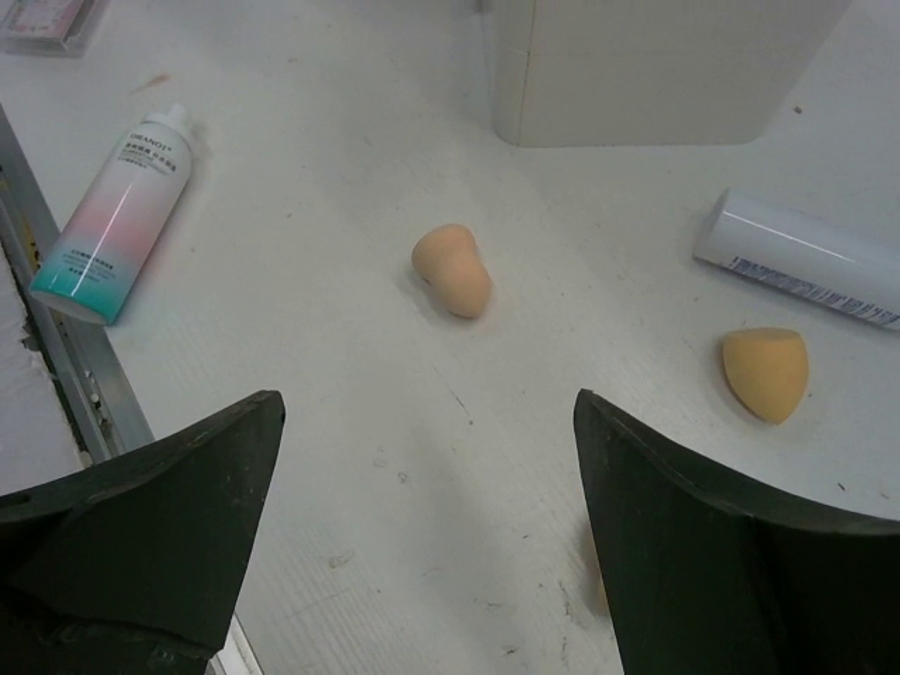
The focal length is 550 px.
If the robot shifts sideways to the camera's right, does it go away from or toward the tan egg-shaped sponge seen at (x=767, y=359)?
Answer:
Toward.
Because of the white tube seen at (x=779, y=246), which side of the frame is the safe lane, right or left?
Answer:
Left.
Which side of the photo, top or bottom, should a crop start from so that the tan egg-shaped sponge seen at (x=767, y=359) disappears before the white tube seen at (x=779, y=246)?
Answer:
Bottom.
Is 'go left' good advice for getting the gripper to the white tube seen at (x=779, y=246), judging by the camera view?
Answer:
No.
